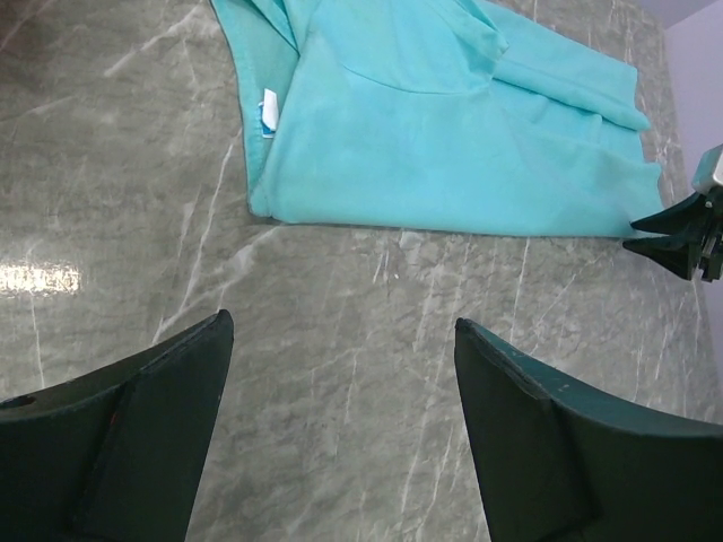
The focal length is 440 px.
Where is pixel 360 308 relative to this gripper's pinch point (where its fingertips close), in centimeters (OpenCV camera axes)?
(0.7, 0.8, 17.4)

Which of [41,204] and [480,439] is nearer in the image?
[480,439]

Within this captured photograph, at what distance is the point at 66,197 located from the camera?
233 millimetres

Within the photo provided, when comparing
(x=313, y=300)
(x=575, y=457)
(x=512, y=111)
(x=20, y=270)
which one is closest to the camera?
(x=575, y=457)

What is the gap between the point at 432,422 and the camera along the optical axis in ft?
1.130

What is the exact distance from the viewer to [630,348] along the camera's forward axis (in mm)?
522

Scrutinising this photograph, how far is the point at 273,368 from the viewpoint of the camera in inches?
11.08

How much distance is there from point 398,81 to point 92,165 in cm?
23.4

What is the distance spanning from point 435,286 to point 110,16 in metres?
0.286

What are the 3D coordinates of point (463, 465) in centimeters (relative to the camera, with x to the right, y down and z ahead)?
(8.4, 15.5, 35.5)

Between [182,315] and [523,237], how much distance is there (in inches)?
12.96

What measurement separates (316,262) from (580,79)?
432 mm

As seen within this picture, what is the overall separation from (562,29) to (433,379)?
47.3 cm

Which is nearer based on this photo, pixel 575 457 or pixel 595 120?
pixel 575 457

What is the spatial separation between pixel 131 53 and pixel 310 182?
0.130 metres

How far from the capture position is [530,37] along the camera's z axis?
48.7 cm

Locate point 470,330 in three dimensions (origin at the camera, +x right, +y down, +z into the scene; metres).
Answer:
(0.033, 0.017, 0.132)

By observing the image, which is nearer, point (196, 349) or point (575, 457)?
point (575, 457)

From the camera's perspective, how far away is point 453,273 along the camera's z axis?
38.0 centimetres

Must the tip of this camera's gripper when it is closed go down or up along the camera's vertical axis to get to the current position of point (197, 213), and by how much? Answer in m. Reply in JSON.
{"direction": "up", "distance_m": 0.054}

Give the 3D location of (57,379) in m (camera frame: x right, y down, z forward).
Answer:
(-0.152, 0.053, 0.220)

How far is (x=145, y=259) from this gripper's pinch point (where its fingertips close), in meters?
0.156

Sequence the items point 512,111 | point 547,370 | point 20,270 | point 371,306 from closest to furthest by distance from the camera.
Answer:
point 547,370 < point 20,270 < point 371,306 < point 512,111

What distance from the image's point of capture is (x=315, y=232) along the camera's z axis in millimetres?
312

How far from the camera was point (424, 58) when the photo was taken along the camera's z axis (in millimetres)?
375

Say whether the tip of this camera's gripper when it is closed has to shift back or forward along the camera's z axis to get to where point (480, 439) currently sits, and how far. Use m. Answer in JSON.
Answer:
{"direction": "back", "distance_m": 0.032}

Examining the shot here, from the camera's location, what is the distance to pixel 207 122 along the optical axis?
0.919 ft
